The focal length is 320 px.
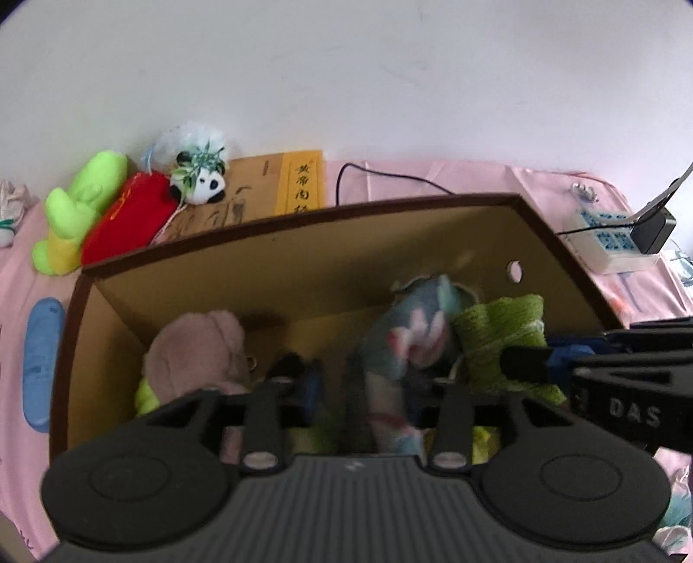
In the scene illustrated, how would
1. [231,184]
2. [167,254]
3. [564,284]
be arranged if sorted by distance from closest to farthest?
[167,254], [564,284], [231,184]

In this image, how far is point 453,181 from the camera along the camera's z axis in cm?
40.3

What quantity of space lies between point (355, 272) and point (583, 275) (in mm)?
160

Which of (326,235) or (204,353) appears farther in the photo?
(326,235)

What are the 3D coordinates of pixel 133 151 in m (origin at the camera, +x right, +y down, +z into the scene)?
(-0.317, -0.192, 0.346)

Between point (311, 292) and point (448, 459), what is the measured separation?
0.19 metres

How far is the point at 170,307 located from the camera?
19.8 centimetres

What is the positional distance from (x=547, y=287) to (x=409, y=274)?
11.0 centimetres

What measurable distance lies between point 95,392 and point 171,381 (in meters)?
0.06

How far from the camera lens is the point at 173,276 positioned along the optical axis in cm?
17.9

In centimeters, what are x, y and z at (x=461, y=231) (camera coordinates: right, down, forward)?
(7.9, -4.2, 23.4)

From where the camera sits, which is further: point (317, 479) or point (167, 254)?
point (167, 254)

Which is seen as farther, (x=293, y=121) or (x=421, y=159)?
(x=421, y=159)

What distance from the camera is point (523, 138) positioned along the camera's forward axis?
0.41 meters

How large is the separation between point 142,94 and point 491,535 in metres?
0.48

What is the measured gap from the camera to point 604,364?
10.2cm

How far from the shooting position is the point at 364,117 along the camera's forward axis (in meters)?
0.38

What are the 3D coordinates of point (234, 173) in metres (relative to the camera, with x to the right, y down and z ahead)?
(-0.157, -0.146, 0.375)

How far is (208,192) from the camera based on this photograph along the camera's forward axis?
330mm

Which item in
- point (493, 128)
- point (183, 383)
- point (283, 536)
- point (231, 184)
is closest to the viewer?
point (283, 536)

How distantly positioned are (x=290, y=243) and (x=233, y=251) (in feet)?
0.12

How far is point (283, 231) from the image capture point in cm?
18.7

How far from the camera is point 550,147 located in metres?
0.42
